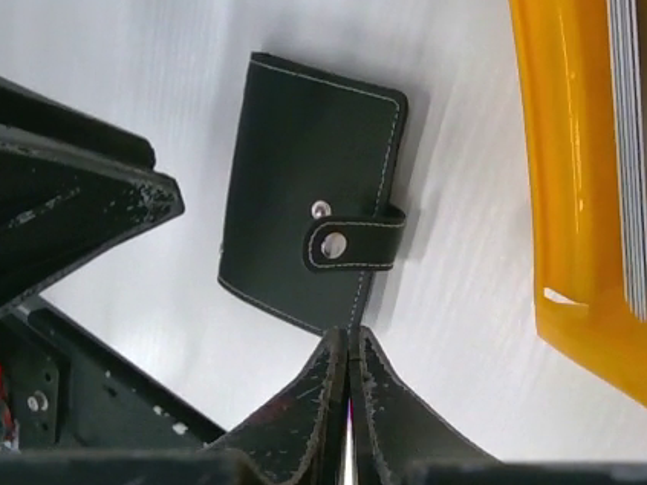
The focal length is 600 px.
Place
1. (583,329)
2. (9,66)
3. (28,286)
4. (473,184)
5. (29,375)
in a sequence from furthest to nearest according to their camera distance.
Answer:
(29,375) > (9,66) > (473,184) > (28,286) > (583,329)

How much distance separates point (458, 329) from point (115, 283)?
0.685ft

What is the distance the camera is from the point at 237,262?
273mm

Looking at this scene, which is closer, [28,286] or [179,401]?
[28,286]

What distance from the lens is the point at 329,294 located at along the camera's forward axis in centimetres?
24.6

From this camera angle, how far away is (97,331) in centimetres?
37.0

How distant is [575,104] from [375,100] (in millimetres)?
83

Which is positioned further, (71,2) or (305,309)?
(71,2)

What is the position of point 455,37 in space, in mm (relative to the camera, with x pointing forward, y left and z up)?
(211, -47, 73)

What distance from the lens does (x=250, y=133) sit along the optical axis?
255 mm

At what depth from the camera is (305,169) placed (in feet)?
0.792

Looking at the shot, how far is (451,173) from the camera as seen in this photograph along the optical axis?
0.725 ft

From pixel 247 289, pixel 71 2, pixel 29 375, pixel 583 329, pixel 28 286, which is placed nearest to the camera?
pixel 583 329

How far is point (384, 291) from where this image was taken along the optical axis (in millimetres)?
247

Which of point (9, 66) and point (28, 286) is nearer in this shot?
point (28, 286)

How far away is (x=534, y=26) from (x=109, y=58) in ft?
0.755

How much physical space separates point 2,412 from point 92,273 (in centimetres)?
15.3

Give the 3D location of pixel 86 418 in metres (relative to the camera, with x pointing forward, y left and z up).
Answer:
(0.393, 0.152, -0.114)

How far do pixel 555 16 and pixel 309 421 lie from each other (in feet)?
0.405

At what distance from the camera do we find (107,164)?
198 mm

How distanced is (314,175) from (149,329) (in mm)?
157

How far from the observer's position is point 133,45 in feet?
0.998

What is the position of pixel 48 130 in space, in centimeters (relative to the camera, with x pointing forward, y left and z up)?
(22.7, 10.0, 4.1)
